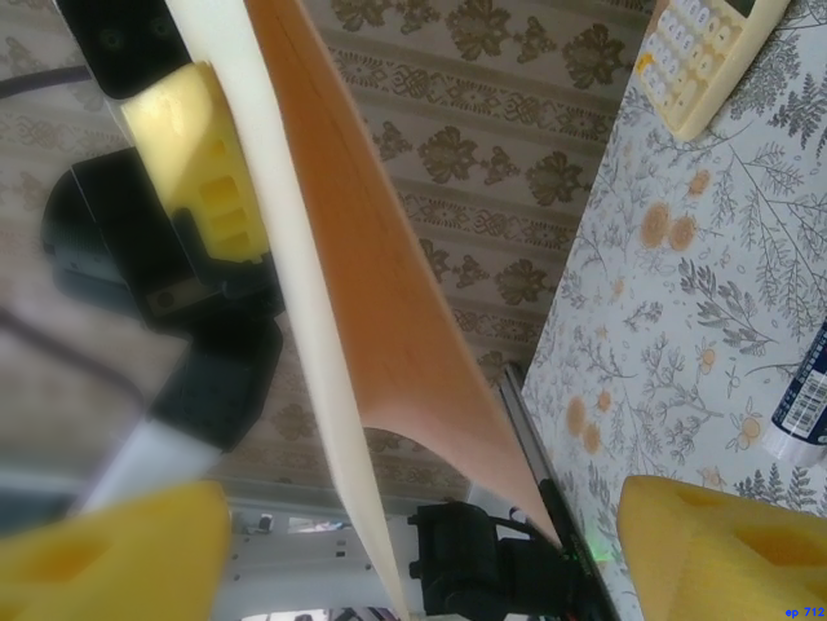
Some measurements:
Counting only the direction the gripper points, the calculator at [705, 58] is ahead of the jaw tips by 33 cm.
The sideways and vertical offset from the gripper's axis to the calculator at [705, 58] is 21 cm right and 8 cm up.
